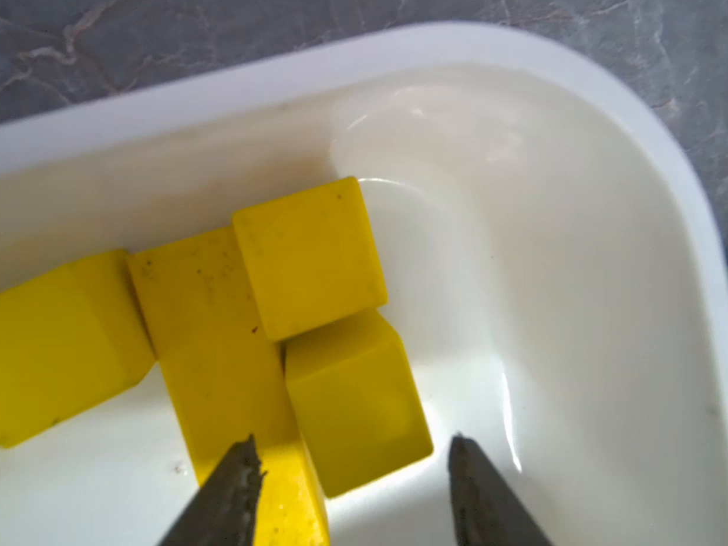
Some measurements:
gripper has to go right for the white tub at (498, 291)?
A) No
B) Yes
B) Yes
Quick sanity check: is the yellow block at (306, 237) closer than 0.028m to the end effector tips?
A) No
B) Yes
A) No
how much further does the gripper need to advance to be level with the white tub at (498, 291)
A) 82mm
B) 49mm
B) 49mm
